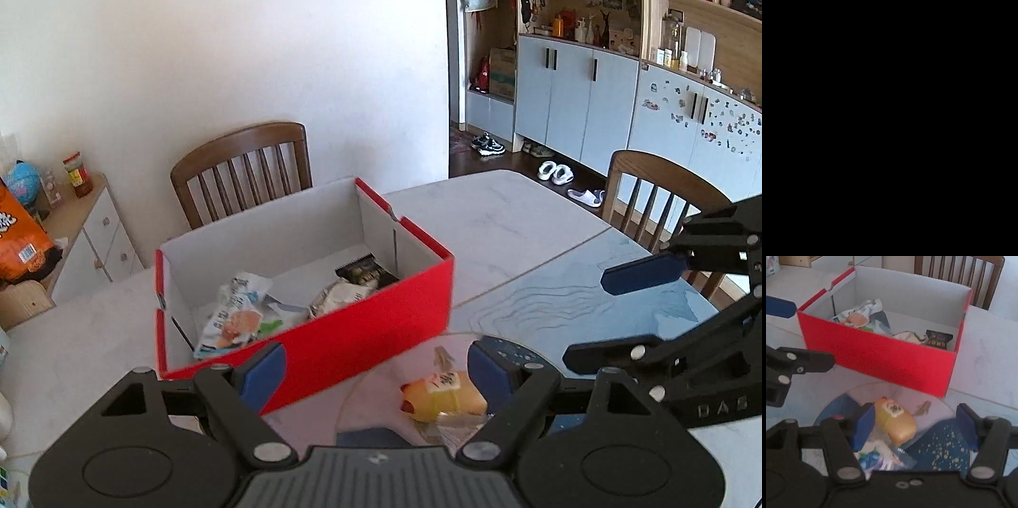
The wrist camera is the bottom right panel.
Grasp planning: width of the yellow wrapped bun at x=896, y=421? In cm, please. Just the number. 4.5
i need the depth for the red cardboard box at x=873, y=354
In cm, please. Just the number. 34.9
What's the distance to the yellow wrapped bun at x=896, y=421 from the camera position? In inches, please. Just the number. 11.4
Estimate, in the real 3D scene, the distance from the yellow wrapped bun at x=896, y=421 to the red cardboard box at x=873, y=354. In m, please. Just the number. 0.113
